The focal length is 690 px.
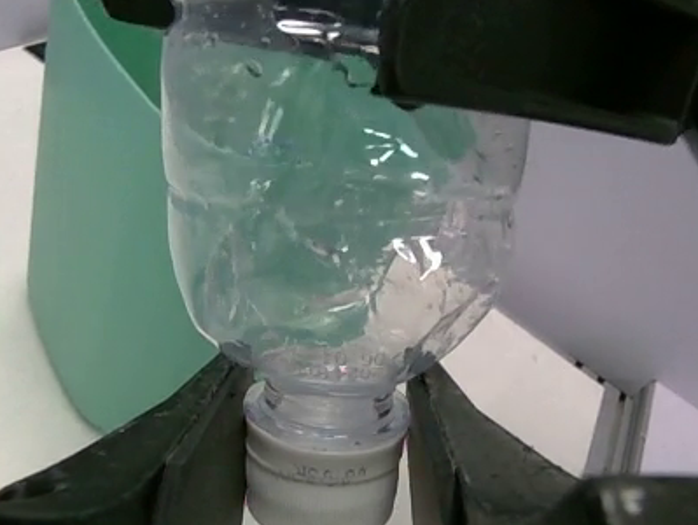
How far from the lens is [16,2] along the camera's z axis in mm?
673

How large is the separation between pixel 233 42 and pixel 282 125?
0.015 metres

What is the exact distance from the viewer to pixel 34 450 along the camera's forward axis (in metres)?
0.425

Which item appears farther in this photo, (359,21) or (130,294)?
(130,294)

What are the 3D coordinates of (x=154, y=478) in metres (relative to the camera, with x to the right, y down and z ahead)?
(-0.023, 0.026, 0.081)

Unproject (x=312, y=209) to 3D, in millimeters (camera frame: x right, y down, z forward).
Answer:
(-6, -8, 111)

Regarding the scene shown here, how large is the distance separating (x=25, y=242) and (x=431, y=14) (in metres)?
0.523

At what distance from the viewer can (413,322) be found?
0.117 m

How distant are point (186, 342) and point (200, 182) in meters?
0.272

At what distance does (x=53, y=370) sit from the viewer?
0.469 meters

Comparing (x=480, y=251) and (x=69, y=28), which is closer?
(x=480, y=251)

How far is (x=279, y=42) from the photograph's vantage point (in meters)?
0.105

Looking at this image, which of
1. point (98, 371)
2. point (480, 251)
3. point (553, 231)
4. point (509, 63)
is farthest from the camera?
point (553, 231)

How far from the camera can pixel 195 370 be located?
1.302ft

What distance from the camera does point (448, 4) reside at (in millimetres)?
86

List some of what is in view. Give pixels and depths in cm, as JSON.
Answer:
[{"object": "bin", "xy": [98, 214], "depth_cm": 34.0}, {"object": "white cap", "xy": [329, 476], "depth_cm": 12.1}]

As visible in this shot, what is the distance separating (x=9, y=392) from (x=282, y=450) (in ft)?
1.273

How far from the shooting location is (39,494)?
0.072m
